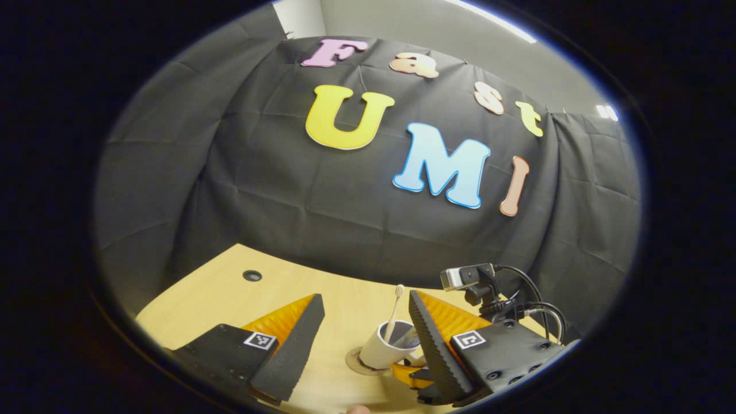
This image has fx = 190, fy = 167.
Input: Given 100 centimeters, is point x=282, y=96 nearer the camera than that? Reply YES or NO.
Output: YES
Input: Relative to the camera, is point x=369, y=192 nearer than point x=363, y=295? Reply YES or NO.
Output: NO
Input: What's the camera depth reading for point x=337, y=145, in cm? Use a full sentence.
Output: The distance from the camera to point x=337, y=145 is 71.7 centimeters.
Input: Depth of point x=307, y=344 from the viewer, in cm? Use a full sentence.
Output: The camera's distance to point x=307, y=344 comes out to 7.9 centimeters.
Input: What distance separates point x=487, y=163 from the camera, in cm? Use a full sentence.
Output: In this image, the depth of point x=487, y=163 is roughly 74.6 centimeters.
